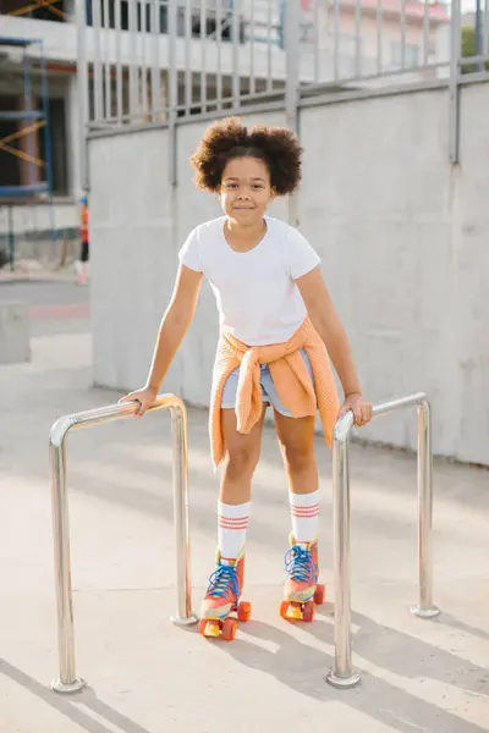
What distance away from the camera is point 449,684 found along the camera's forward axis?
9.54 ft

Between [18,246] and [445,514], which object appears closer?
[445,514]

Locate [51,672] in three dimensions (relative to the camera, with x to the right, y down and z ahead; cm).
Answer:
(-59, 94, 305)

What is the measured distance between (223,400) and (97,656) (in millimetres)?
924

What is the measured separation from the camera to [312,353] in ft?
11.1

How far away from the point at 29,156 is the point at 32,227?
247 centimetres

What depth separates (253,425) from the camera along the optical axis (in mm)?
3311

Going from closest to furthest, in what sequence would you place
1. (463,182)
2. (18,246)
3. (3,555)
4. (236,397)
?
(236,397) → (3,555) → (463,182) → (18,246)

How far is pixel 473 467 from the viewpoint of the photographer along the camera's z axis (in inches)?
211

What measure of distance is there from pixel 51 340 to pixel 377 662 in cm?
884

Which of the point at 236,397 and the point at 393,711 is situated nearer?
the point at 393,711

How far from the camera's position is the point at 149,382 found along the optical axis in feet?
10.7

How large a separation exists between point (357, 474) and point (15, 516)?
1.80 metres

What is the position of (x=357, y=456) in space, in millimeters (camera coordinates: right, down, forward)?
(647, 514, 5688)

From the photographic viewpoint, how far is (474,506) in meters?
4.75

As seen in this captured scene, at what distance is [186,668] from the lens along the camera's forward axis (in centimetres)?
304

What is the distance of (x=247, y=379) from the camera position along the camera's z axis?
3.22 meters

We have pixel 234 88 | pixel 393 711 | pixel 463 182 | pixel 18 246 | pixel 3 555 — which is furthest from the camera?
pixel 18 246

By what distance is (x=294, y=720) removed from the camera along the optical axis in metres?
2.71

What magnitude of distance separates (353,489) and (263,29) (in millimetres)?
4279

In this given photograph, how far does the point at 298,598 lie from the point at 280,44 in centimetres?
456

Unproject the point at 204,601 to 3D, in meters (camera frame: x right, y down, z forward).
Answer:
(-0.13, 0.78, 3.30)
